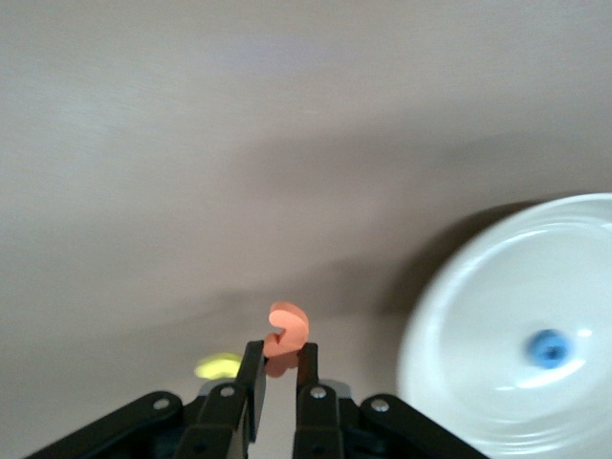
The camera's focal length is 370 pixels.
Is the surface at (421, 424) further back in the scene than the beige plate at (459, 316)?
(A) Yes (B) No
B
